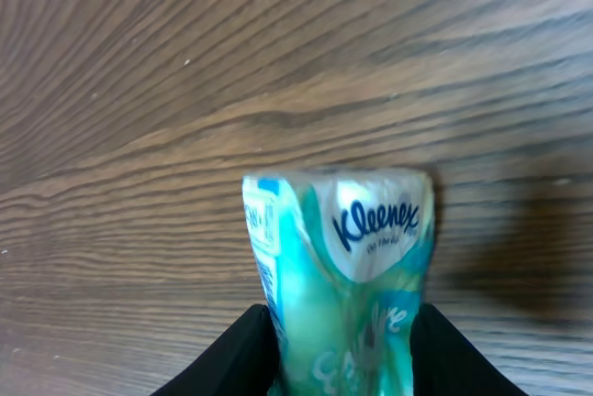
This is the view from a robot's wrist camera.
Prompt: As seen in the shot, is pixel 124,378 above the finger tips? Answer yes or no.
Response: No

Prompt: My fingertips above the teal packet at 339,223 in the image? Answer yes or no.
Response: No

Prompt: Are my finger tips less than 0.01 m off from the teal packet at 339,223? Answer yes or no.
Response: No

